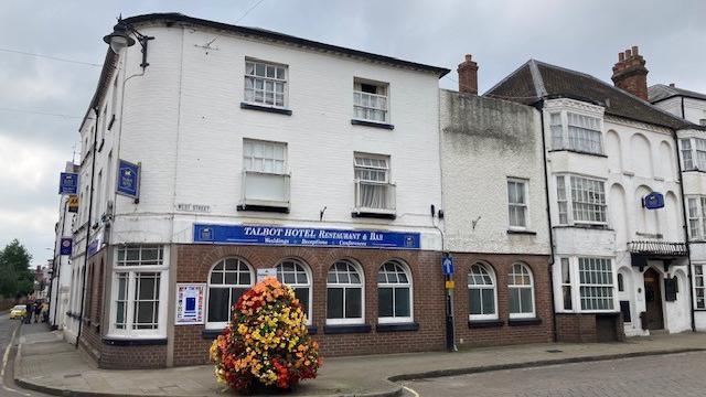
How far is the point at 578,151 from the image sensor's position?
20750 mm

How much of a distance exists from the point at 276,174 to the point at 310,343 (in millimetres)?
6484

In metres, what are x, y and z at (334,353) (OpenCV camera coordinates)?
(-0.50, 4.29, 16.03)

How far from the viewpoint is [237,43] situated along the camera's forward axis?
16.2 m

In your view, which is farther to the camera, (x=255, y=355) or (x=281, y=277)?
(x=281, y=277)

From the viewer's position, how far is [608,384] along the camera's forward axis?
37.6ft

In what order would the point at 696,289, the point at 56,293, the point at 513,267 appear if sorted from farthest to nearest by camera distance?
the point at 56,293 → the point at 696,289 → the point at 513,267

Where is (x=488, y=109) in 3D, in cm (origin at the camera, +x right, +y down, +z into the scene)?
(463, -304, 1984)

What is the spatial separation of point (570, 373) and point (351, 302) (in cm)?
617

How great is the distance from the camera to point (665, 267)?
23.0 m

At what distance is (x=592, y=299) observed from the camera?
19891 millimetres

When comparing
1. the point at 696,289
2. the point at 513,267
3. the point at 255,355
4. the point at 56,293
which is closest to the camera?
the point at 255,355

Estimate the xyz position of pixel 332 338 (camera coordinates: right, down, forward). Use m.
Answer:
(-0.56, 3.86, 16.05)

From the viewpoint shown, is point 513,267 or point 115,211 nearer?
point 115,211

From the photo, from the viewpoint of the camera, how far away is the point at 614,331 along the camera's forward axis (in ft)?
65.9

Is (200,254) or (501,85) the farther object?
(501,85)

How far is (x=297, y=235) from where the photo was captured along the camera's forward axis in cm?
1598

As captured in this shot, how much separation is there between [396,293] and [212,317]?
18.1ft

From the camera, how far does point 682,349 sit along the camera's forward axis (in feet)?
57.7

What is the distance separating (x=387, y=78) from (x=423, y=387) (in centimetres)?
1008

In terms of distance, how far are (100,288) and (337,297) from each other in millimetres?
7036

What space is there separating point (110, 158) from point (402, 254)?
30.8ft

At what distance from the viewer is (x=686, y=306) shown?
76.6 ft
